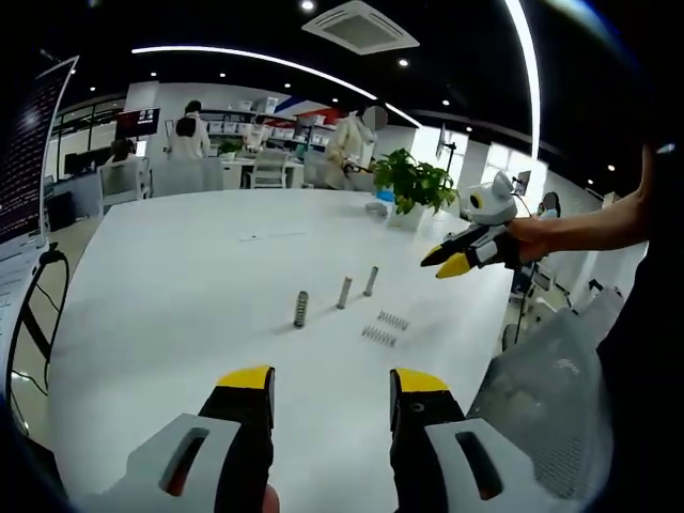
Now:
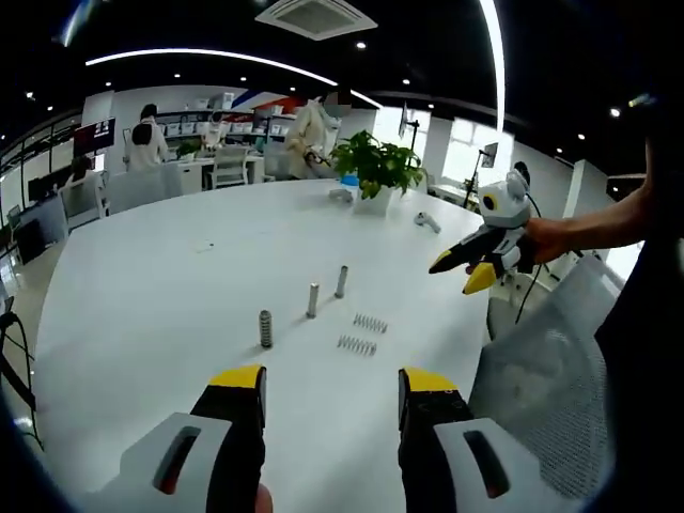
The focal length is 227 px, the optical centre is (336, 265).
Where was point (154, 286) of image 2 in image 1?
[194, 264]
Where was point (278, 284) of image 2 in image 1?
[312, 277]
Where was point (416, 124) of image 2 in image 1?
[453, 146]
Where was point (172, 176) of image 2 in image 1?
[213, 171]
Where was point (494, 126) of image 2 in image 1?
[529, 154]
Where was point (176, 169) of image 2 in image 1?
[218, 165]
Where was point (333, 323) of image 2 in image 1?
[360, 316]
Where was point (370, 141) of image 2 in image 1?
[407, 159]
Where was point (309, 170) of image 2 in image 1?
[347, 181]
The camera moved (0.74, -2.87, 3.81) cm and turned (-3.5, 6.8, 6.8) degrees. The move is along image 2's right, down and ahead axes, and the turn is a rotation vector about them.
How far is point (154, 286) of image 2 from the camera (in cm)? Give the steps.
In image 1: (194, 264)
Lens distortion: too large to triangulate
Estimated depth ≈ 31.9 cm
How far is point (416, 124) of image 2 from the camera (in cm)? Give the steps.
In image 1: (453, 146)
Lens distortion: too large to triangulate
Estimated depth ≈ 186.8 cm
